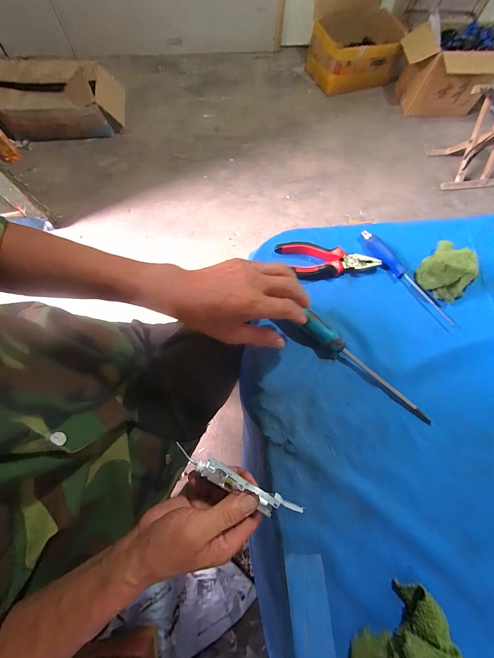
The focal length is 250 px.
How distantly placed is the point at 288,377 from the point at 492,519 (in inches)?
11.58

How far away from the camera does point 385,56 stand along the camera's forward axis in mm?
1335

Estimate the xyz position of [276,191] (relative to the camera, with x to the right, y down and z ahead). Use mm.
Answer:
(144, -678, 1235)

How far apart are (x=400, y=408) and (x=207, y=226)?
1.108 metres

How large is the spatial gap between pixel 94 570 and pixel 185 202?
49.94 inches

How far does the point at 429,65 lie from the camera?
123.6 centimetres

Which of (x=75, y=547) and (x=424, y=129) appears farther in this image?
(x=424, y=129)

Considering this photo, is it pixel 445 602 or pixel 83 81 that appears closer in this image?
pixel 445 602

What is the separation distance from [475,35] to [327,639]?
2243 mm

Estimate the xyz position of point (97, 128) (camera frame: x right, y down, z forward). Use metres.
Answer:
(-0.733, -0.985, 1.225)

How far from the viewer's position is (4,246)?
243 millimetres

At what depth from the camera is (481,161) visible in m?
1.257

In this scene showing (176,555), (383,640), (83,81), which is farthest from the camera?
(83,81)

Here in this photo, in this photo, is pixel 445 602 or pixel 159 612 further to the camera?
pixel 159 612

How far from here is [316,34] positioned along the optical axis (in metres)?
1.454

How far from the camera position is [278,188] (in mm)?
1239

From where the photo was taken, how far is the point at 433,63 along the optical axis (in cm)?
121.8

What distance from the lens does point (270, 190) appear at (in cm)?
122.9

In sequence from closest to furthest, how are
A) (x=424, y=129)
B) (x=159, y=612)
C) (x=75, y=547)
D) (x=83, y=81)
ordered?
1. (x=75, y=547)
2. (x=159, y=612)
3. (x=83, y=81)
4. (x=424, y=129)

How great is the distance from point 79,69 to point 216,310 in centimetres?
158.1

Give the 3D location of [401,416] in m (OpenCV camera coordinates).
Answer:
(0.201, 0.114, 0.327)

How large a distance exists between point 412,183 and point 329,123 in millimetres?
550

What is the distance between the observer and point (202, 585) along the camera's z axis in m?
0.751
